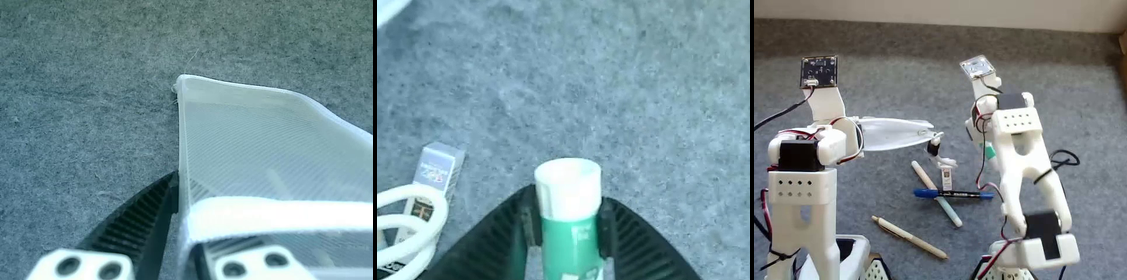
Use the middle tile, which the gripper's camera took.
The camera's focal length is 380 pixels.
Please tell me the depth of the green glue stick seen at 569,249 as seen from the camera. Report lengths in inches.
around 4.7 in
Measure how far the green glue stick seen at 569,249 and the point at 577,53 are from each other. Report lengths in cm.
around 9.9 cm
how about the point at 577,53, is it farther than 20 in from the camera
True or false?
false
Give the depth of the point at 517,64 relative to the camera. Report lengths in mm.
around 185 mm
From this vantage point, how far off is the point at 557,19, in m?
around 0.180 m
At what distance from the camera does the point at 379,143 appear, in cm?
around 19.4 cm
